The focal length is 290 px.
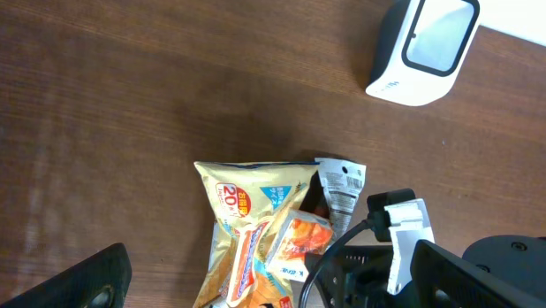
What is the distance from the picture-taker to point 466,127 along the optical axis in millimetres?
416

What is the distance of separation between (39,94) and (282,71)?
10.63 inches

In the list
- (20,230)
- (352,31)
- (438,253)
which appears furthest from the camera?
(352,31)

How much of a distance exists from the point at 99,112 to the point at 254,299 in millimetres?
267

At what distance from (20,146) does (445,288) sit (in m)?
0.387

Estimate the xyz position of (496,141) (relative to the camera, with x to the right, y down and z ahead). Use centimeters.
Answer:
(33.6, -1.9, 42.7)

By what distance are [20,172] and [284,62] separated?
31.6 cm

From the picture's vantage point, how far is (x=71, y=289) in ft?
0.222

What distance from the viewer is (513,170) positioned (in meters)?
0.434

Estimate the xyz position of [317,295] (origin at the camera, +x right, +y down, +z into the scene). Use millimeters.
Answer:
(58, 183, 369)

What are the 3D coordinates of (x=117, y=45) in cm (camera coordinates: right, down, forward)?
(-17.5, -12.1, 32.0)

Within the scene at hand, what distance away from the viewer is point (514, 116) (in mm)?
434

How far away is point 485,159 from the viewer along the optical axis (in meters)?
0.423

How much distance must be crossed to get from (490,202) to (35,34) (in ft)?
2.048

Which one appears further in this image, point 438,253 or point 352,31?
point 352,31

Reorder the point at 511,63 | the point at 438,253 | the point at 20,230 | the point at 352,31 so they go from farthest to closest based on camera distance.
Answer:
the point at 511,63
the point at 352,31
the point at 20,230
the point at 438,253

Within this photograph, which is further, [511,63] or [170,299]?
[511,63]

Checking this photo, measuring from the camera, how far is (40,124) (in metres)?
0.304

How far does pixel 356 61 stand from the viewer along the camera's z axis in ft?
1.247

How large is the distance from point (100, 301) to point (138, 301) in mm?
292

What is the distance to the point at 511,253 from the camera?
156mm

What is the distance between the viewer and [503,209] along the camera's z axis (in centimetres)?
43.0

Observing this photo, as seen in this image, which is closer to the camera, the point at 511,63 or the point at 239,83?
the point at 239,83
